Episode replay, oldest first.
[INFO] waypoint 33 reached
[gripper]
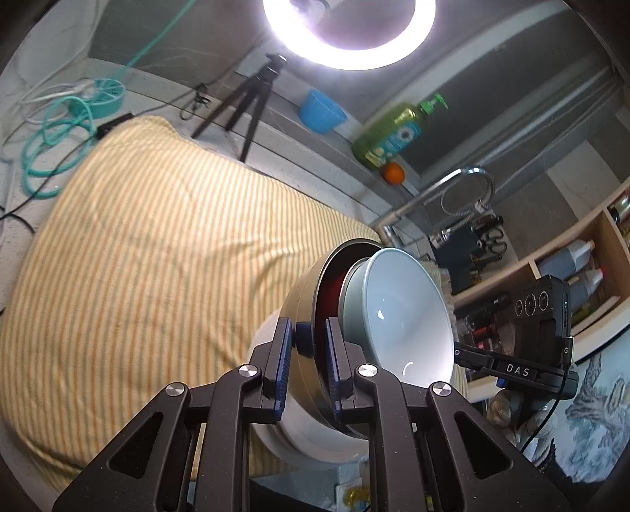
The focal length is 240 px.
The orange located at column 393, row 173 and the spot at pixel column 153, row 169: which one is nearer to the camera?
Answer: the spot at pixel column 153, row 169
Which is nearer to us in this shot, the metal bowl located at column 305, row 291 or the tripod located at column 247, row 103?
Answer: the metal bowl
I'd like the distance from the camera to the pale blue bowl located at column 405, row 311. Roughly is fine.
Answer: about 16 cm
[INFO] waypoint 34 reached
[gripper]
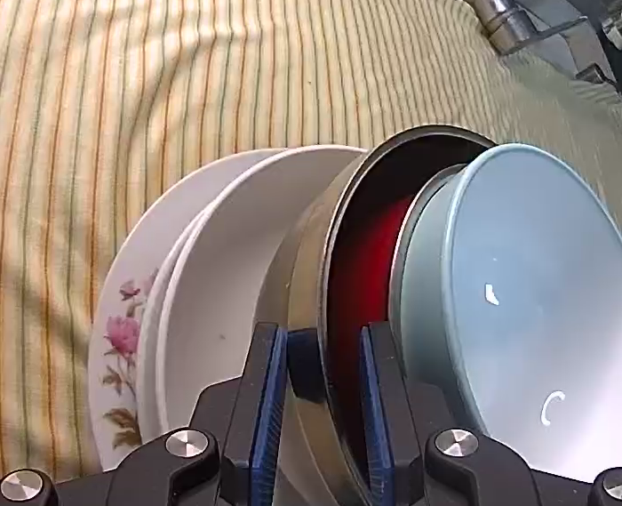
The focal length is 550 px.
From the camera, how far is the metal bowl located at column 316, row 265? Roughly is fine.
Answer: about 12 cm
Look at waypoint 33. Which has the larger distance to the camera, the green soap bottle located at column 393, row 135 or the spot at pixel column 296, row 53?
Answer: the green soap bottle located at column 393, row 135
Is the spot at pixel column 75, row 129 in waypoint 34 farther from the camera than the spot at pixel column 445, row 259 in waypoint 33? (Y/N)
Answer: N
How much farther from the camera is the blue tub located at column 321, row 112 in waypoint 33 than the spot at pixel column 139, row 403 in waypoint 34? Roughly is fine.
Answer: 29 cm
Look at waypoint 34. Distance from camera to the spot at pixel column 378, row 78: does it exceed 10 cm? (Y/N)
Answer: Y
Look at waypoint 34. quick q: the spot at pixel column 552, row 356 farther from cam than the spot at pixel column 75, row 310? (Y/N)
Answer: N
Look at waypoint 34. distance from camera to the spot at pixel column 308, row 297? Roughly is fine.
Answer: about 12 cm
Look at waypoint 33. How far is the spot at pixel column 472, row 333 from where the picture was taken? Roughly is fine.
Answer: about 70 cm
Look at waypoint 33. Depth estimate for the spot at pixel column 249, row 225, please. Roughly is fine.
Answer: about 30 cm
